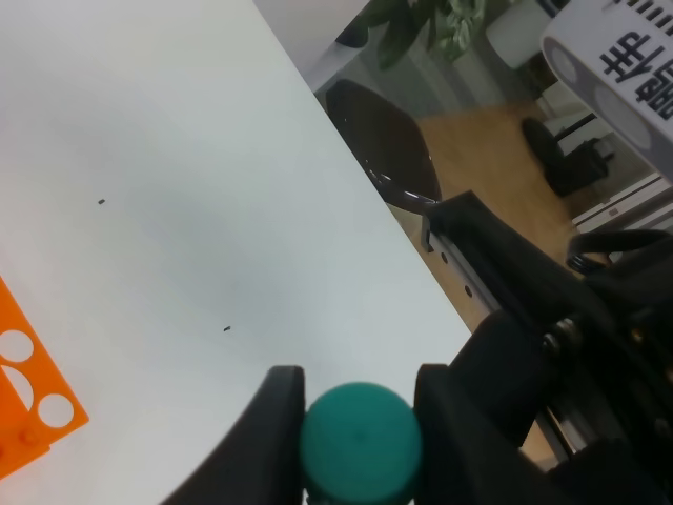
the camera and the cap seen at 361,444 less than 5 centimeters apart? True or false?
false
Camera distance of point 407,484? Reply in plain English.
Estimated at 9.9 centimeters.
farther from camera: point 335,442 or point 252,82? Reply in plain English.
Farther: point 252,82
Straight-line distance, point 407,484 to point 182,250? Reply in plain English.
About 28.7 centimeters.
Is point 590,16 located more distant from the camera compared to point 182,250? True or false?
false
